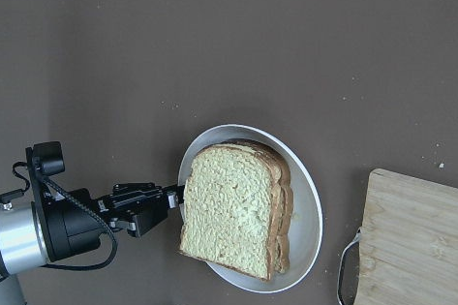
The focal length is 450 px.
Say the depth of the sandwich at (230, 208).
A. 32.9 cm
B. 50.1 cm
B.
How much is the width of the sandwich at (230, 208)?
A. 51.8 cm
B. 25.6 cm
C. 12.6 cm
C.
